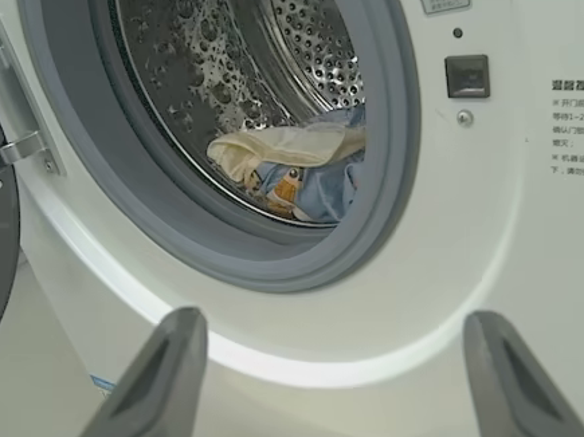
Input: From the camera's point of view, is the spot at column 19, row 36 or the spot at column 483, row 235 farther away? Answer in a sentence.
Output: The spot at column 19, row 36 is further away.
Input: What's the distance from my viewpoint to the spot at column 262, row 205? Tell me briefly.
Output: 53.2 centimetres from the camera.
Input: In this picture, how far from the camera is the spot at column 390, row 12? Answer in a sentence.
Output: The depth is 32.0 centimetres.
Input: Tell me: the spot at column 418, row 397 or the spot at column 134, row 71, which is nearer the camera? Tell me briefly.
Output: The spot at column 418, row 397.
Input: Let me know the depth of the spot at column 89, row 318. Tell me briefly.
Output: 62.1 centimetres or so.
